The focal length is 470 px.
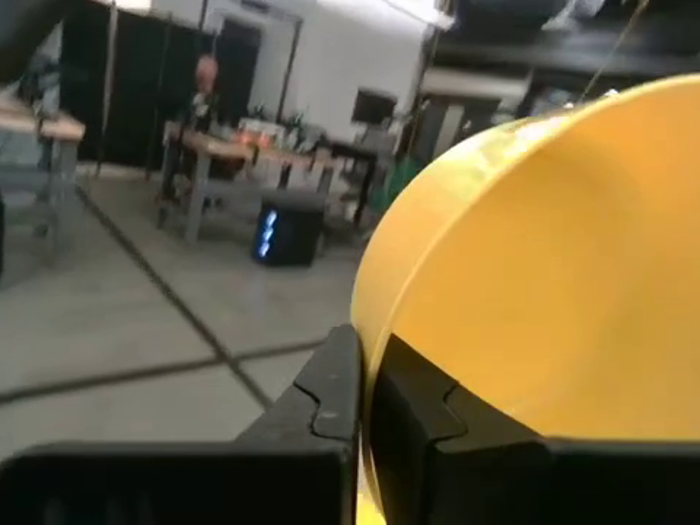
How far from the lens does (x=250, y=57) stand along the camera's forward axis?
4.328m

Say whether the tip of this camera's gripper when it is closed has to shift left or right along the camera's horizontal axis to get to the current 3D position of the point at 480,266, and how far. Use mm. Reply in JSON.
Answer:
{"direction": "right", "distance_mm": 33}

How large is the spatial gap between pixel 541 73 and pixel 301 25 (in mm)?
2225

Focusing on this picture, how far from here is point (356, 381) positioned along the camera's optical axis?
0.076m

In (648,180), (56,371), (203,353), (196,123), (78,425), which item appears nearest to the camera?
(648,180)

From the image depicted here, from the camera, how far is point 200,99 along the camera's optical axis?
3599mm

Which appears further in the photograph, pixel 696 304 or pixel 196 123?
pixel 196 123

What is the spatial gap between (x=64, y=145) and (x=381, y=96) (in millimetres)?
2436

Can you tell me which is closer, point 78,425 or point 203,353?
point 78,425

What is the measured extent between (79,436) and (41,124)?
5.220 ft

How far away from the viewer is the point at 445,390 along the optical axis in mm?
74

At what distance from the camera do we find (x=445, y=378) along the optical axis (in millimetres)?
78

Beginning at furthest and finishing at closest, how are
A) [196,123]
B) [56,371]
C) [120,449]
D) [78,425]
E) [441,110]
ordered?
[441,110] → [196,123] → [56,371] → [78,425] → [120,449]

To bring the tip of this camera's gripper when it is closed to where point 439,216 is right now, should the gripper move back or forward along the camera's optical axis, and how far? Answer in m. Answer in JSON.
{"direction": "back", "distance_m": 0.022}

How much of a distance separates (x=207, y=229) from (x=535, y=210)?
3938mm

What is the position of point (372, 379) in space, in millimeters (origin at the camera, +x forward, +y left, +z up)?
(84, -4, -21)

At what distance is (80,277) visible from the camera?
8.573 ft

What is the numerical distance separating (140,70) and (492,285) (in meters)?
4.922

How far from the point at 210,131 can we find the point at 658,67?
336.2cm

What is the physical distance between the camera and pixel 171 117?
3657 mm

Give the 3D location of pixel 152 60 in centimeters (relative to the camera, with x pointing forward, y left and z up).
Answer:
(426.6, 183.4, 187.4)

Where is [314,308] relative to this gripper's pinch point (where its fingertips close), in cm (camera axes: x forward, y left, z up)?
(293.8, 23.7, -27.7)

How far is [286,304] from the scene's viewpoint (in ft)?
9.890

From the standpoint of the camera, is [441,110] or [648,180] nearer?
[648,180]

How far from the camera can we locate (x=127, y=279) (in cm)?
274.8

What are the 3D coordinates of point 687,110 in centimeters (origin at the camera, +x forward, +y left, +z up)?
(10.4, -7.1, 3.2)

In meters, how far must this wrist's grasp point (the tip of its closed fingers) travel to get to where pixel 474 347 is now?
0.045
